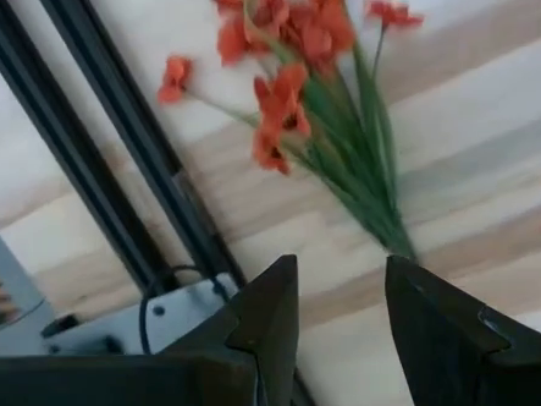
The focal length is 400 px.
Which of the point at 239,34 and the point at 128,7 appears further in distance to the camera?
the point at 128,7

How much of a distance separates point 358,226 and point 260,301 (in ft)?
0.694

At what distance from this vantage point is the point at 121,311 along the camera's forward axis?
322 mm

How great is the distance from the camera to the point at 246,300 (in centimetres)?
7.9

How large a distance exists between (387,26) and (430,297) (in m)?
0.205

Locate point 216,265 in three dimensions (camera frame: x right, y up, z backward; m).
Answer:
(-0.039, -0.046, -0.296)

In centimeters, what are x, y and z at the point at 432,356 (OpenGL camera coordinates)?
(3.1, -3.0, -7.3)

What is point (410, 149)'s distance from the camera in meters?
0.255

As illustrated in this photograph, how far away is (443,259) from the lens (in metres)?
0.273

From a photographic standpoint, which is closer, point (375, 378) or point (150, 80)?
point (150, 80)

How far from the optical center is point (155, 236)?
12.23 inches

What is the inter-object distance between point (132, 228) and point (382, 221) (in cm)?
18.3

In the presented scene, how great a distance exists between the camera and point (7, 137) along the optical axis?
310mm

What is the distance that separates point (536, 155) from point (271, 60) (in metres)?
0.180

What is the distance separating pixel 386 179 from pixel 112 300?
24.6cm

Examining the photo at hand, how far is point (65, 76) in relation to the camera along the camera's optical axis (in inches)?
11.18

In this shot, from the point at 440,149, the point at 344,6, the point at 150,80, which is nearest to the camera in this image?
the point at 344,6

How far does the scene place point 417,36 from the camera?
0.765 ft

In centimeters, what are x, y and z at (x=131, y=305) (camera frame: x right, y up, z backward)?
(-11.5, -8.5, -33.9)

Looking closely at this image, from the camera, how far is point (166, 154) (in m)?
0.284

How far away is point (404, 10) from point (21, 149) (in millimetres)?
287

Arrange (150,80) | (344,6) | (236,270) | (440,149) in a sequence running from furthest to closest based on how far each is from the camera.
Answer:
(236,270)
(150,80)
(440,149)
(344,6)

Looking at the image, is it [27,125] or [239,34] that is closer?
[239,34]
